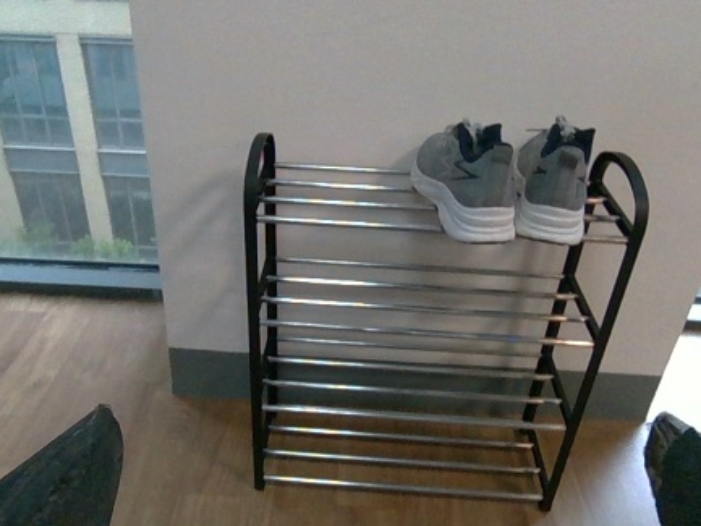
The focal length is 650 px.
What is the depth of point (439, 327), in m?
1.093
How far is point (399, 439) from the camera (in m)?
1.087
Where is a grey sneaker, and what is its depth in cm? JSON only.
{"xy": [467, 170], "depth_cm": 73.5}
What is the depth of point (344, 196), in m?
0.928
